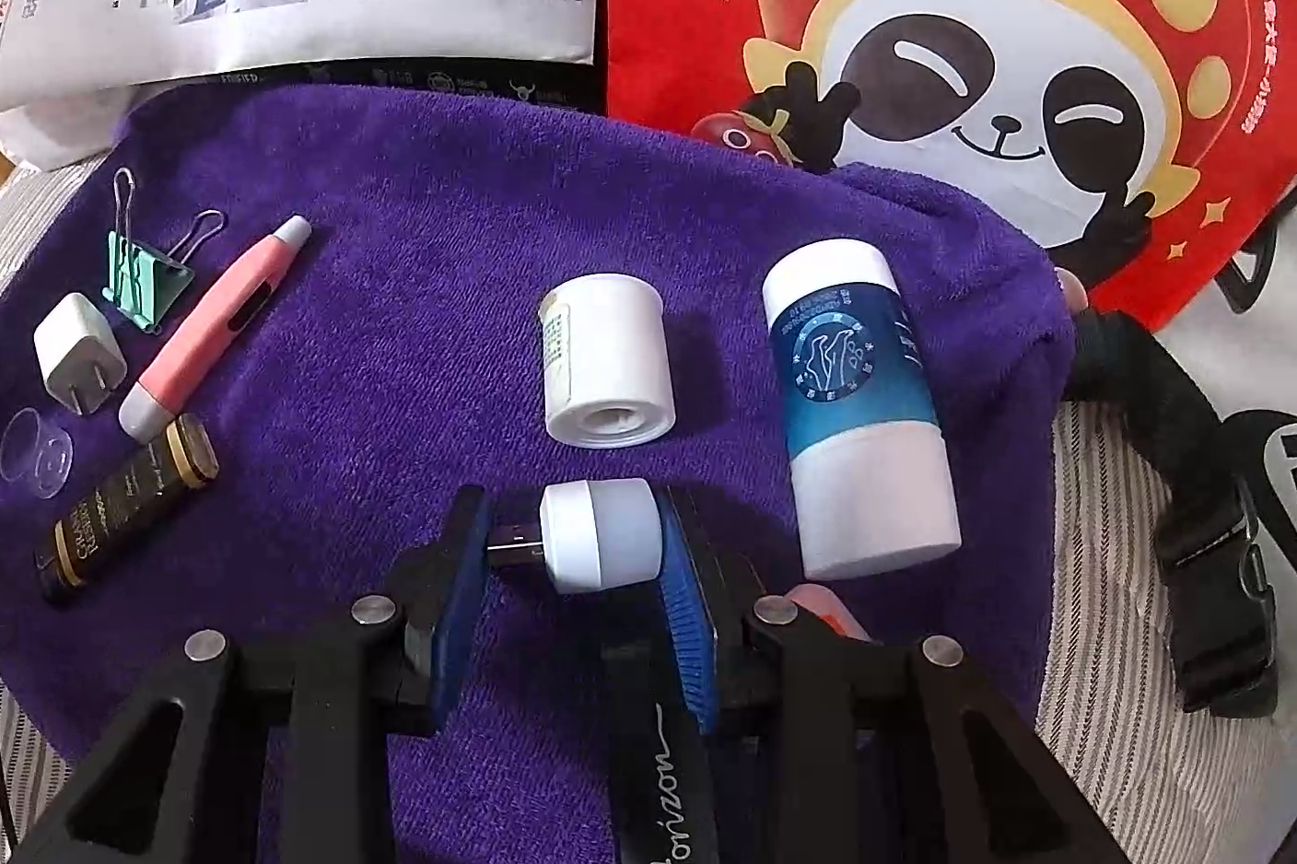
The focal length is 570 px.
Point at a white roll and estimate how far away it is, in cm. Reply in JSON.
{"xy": [605, 361], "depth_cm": 11.7}
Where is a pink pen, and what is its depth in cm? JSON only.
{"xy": [159, 394], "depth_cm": 13.2}
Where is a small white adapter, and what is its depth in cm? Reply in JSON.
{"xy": [88, 386], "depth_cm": 13.5}
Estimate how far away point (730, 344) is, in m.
0.15
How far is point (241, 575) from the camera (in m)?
0.12
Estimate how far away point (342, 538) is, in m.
0.12
